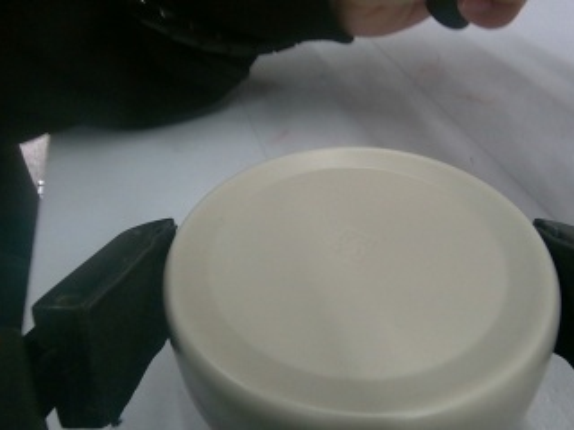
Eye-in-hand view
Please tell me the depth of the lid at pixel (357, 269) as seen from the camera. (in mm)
About 74mm from the camera.
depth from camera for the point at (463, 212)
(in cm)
8.3cm.
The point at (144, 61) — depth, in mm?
Around 192mm.
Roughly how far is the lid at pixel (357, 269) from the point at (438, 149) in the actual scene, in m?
They're about 0.122m apart.
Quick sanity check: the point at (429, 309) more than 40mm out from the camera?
Yes.
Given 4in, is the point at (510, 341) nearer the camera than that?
Yes.
